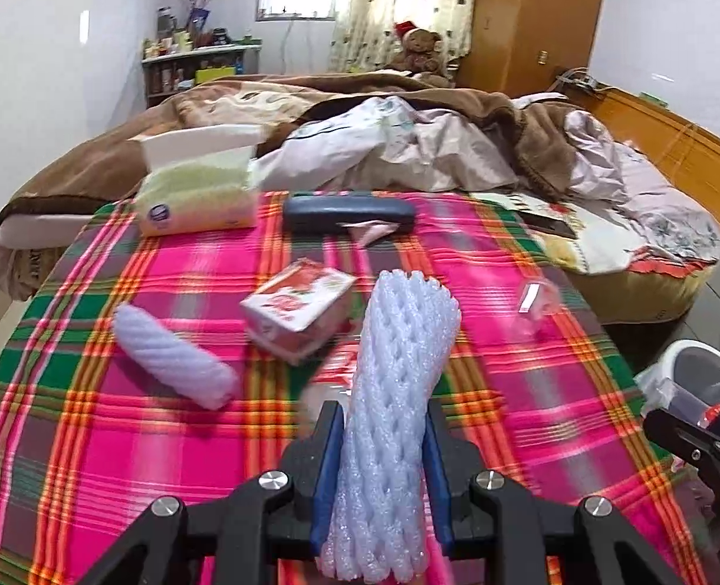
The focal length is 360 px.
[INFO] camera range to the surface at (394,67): 2182 mm
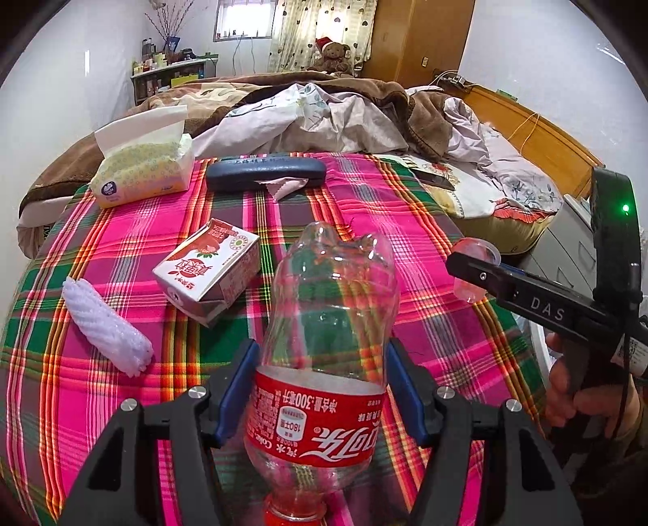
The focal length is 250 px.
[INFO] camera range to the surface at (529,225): 655 mm
